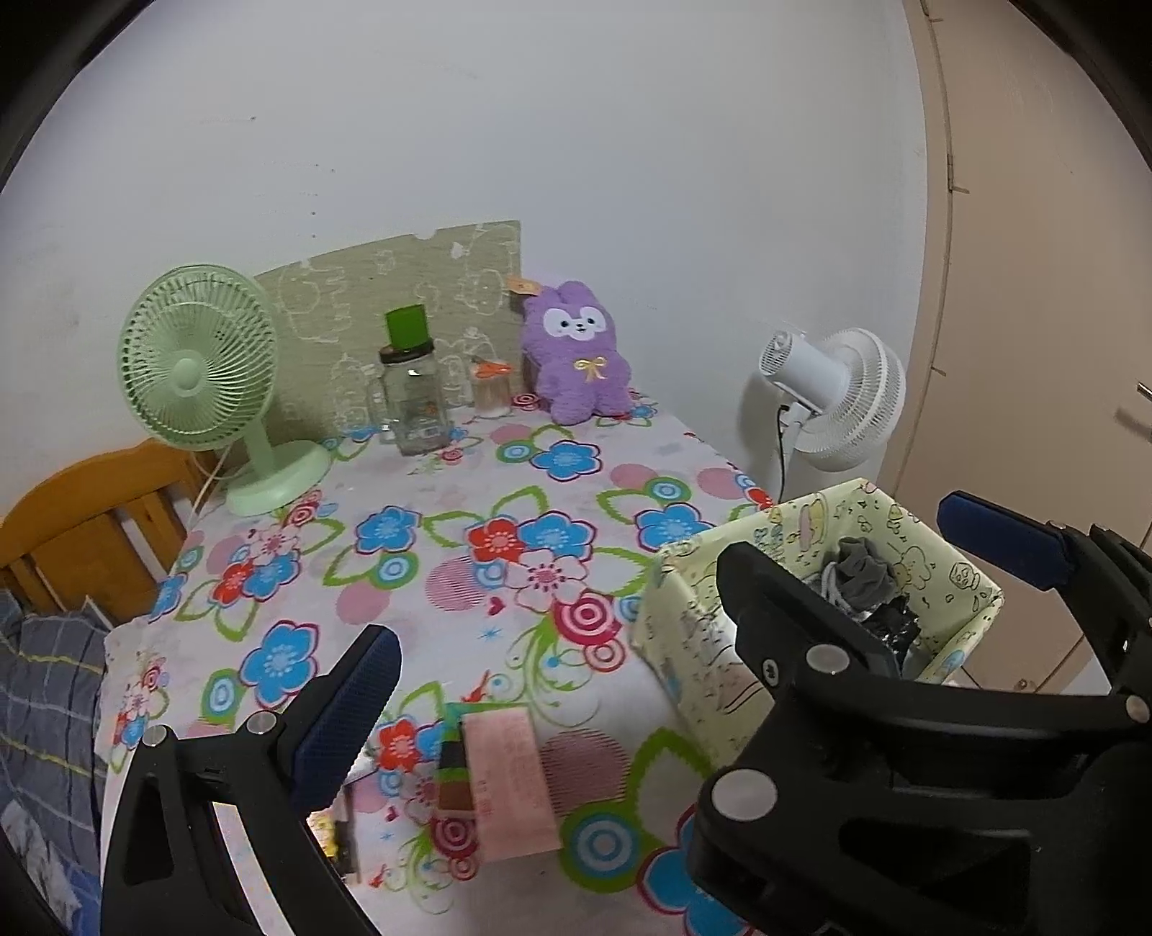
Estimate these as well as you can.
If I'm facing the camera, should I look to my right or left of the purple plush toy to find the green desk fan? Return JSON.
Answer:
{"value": "right"}
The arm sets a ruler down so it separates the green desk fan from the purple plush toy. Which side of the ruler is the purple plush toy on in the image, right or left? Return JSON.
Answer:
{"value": "right"}
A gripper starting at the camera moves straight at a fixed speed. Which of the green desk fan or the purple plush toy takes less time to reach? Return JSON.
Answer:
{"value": "the green desk fan"}
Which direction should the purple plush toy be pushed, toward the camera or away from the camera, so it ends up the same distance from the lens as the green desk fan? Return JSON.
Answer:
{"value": "toward the camera"}
